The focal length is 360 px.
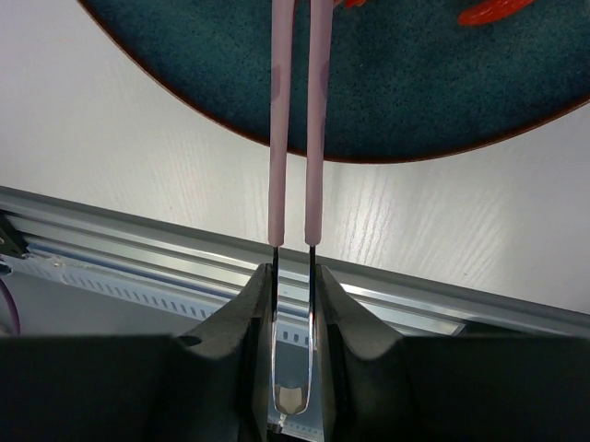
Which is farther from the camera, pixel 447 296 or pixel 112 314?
pixel 112 314

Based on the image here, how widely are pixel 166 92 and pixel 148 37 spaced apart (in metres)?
0.05

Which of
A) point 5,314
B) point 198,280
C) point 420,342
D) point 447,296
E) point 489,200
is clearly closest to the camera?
point 420,342

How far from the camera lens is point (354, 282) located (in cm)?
26.8

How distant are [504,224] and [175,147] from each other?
191 mm

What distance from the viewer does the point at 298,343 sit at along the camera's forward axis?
36.7 cm

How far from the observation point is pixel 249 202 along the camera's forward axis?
0.23 meters

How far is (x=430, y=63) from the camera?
12.9cm

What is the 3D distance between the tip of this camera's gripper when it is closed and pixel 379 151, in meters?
0.06

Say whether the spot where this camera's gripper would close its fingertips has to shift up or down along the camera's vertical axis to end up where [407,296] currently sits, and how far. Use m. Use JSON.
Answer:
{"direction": "down", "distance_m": 0.033}

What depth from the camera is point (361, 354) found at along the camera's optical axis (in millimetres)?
40

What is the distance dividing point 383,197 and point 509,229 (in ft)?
0.23

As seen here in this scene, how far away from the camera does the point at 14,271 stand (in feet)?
1.40

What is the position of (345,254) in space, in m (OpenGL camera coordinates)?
(0.032, -0.020, -0.248)

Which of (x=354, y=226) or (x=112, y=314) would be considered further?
(x=112, y=314)

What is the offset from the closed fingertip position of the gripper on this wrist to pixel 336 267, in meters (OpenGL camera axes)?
(0.030, -0.012, -0.115)

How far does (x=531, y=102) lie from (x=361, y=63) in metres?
0.06

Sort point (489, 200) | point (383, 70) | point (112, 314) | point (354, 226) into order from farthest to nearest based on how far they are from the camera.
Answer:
point (112, 314)
point (354, 226)
point (489, 200)
point (383, 70)

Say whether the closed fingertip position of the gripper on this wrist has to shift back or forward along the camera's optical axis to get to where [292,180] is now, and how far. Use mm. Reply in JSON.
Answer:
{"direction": "forward", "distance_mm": 61}

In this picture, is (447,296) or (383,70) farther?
(447,296)

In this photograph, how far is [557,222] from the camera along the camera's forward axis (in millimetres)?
185

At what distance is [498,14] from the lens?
4.37 inches

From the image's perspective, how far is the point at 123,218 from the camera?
28.8 cm

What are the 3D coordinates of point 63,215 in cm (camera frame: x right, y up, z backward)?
(-19.9, 0.8, -30.1)

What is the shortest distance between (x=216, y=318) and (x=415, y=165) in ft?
0.43

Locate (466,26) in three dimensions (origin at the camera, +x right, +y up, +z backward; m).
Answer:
(0.056, 0.066, -0.119)

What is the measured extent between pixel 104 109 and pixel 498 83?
19.8 cm
